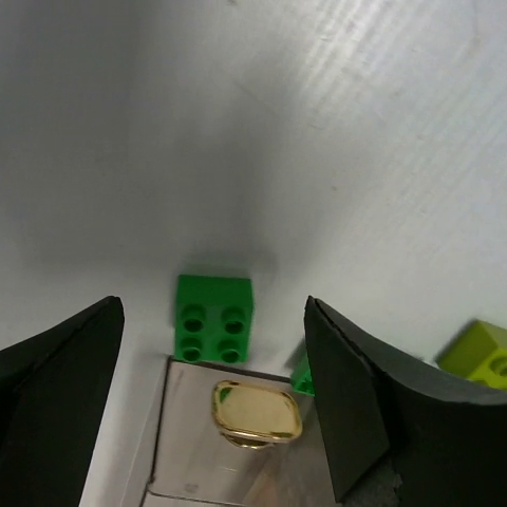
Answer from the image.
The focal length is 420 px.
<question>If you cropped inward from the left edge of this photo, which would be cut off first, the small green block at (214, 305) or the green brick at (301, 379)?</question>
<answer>The small green block</answer>
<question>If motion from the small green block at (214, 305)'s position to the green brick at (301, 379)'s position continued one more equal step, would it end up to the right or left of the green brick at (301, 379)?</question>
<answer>Right</answer>
